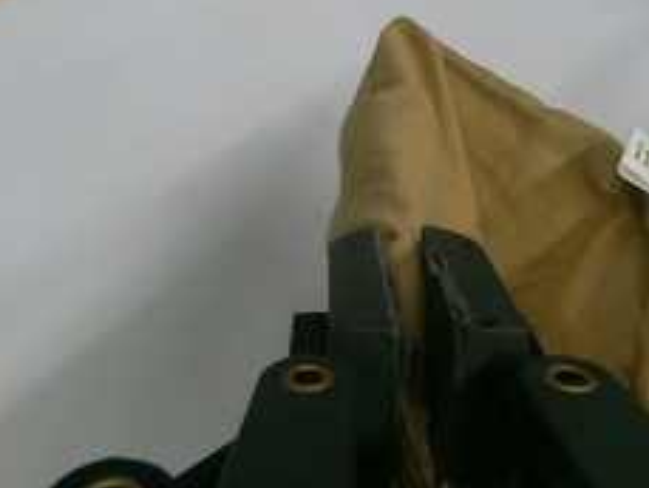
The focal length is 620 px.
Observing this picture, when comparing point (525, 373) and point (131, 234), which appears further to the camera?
point (131, 234)

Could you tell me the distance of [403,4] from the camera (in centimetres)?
37.9

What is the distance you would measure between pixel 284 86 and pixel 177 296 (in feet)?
0.434

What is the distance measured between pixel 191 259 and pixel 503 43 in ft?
0.779

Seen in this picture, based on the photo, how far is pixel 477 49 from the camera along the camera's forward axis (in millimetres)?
369

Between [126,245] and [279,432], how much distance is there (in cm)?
21.9

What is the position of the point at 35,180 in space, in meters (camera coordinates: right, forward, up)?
(-0.127, 0.274, 0.028)

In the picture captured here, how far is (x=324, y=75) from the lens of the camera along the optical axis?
33.8 centimetres

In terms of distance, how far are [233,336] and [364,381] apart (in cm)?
17.9

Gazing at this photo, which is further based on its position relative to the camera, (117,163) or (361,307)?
(117,163)

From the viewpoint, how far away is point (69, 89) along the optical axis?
0.302m

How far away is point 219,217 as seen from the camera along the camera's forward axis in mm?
282

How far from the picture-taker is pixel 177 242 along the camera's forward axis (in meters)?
0.272

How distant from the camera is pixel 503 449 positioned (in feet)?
0.265

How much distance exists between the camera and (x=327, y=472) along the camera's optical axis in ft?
0.191

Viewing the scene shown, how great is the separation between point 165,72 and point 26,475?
0.198 m

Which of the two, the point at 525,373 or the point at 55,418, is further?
the point at 55,418

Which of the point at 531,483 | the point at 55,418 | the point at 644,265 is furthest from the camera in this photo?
the point at 55,418

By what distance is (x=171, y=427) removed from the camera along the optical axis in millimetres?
233

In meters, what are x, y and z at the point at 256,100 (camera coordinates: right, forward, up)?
(-0.035, 0.320, 0.074)

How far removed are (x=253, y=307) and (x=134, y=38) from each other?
165 mm

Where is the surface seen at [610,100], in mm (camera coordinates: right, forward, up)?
(174, 367, 87)

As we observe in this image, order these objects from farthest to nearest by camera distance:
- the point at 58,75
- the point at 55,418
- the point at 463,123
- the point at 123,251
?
the point at 58,75 > the point at 123,251 > the point at 55,418 > the point at 463,123
